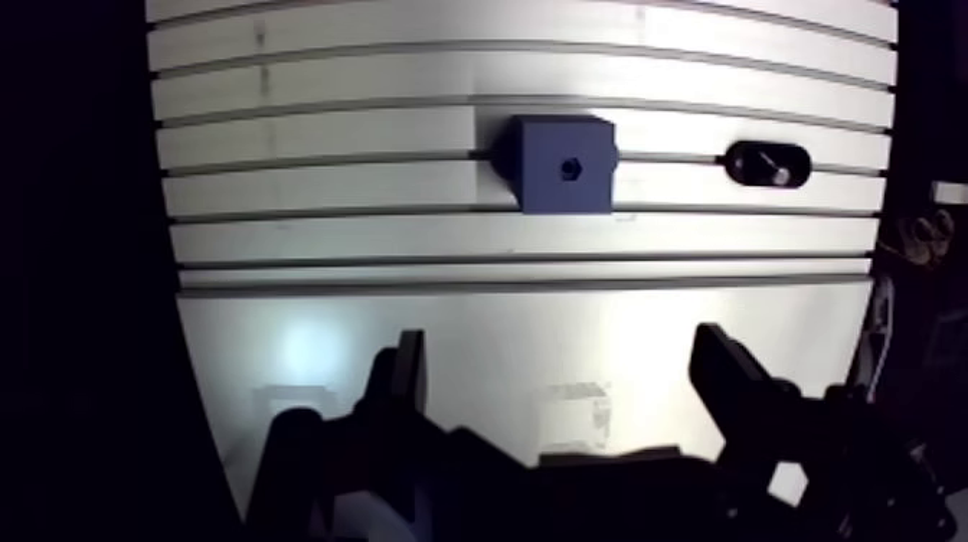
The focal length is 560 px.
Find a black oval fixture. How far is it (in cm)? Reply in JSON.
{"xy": [764, 165], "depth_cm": 47.4}
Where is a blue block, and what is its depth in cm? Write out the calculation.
Location: (552, 152)
Opposite edges: (553, 116), (553, 214)
Apparent size = 214 - 116 = 98 px
True size: about 7.8 cm
Depth = focal length * true size / apparent size = 560 * 7.8 / 98 = 44.6 cm
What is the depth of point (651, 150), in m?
0.49
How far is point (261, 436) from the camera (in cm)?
59.1
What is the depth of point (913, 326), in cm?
168.9
